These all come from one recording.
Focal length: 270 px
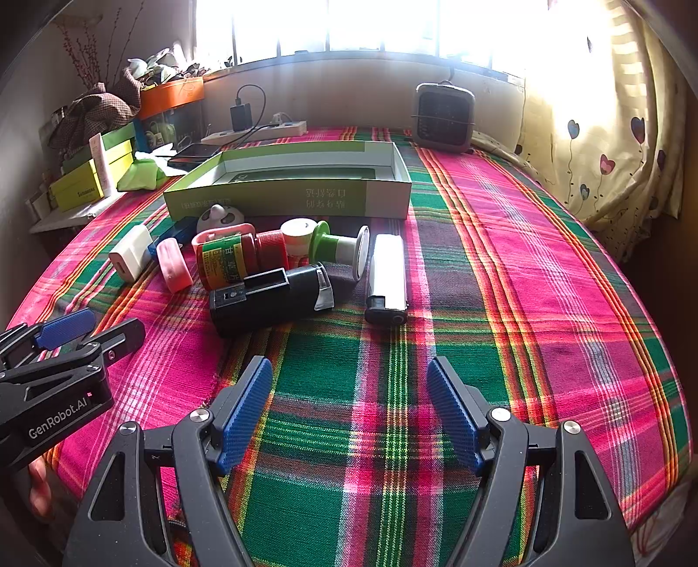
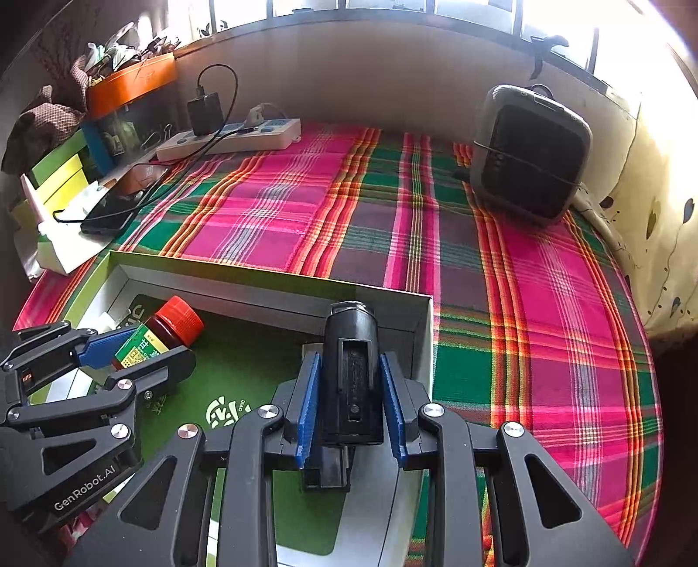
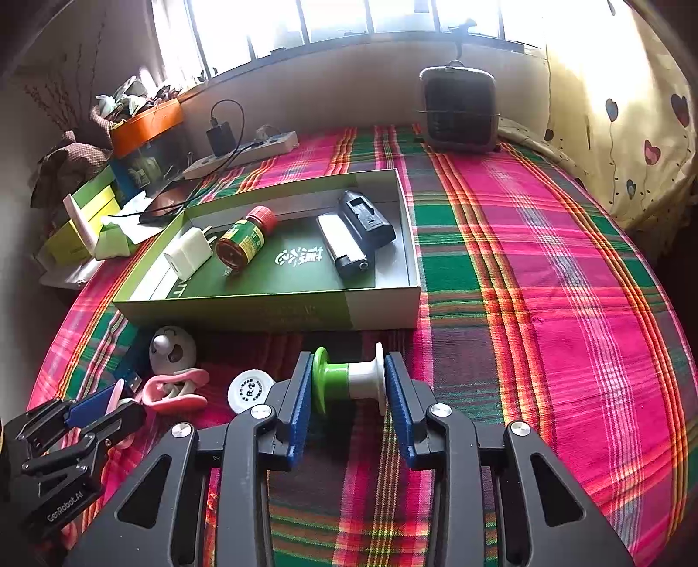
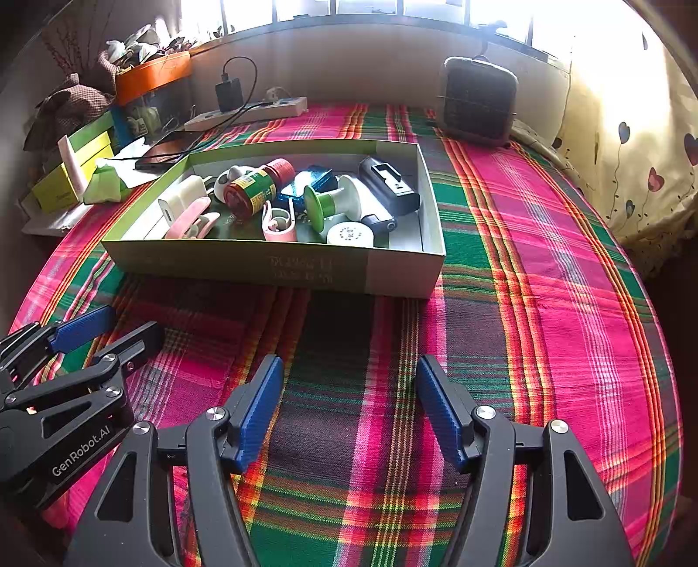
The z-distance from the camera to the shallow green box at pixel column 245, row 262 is 0.139 metres.
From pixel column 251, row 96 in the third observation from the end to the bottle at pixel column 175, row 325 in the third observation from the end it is 0.484 metres.
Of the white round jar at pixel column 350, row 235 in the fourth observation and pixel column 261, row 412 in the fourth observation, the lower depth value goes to pixel column 261, row 412 in the fourth observation.
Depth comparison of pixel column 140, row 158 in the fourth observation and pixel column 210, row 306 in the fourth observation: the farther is pixel column 140, row 158 in the fourth observation.
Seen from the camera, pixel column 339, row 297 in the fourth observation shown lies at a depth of 0.149 metres.
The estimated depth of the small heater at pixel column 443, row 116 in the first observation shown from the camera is 0.385 metres.
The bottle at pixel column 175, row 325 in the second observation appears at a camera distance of 0.120 metres.
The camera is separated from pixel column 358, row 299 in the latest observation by 0.148 metres.
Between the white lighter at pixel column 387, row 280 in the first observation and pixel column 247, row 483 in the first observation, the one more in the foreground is pixel column 247, row 483 in the first observation.
